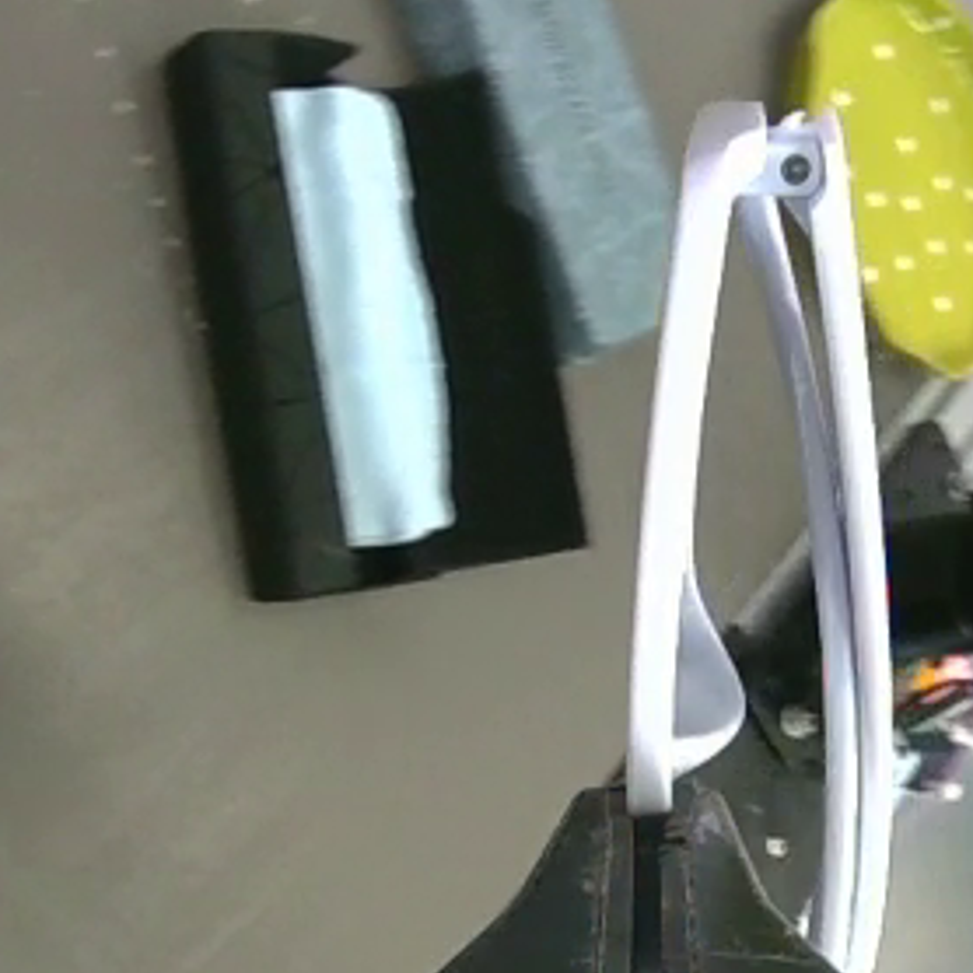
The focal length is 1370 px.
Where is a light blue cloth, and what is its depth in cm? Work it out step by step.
Location: (383, 369)
Endpoints: (332, 90), (409, 539)
Apparent span = sqrt((409 - 332)^2 + (539 - 90)^2) = 456 px
Physical span: about 14.2 cm
Distance = focal length * physical span / apparent span = 1370 * 14.2 / 456 = 42.7 cm
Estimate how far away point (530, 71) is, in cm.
45.4
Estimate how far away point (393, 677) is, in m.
0.444
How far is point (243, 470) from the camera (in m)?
0.400
